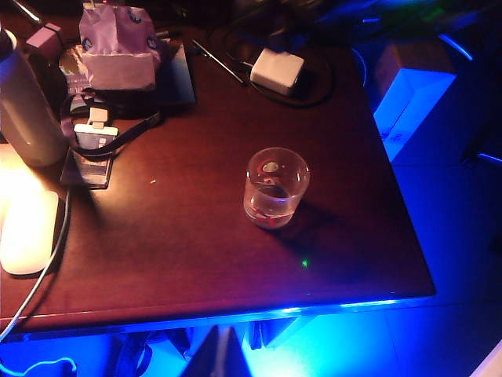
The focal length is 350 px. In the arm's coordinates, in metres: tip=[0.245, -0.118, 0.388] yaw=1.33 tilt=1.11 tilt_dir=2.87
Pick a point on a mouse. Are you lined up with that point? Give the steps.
Mouse: at (27, 231)
Where the gripper would land if lowered vertically: below the image
Gap right in the image ≈ -0.257 m
Gap up in the image ≈ 0.181 m
Image right, in the arm's axes = (cos(yaw), sin(yaw)) = (cos(1.33), sin(1.33)) = (0.238, 0.971)
Image up, in the arm's axes = (-sin(yaw), cos(yaw)) = (-0.971, 0.238)
Move = gap right * image right + gap up * image up = -0.257 * (0.238, 0.971) + 0.181 * (-0.971, 0.238) = (-0.237, -0.206) m
Target = tip + move = (0.245, -0.118) + (-0.237, -0.206) = (0.008, -0.324) m
Length of the move = sqrt((-0.237)^2 + (-0.206)^2) = 0.314 m
Lined up (within 0.02 m)? 0.314 >= 0.02, so no
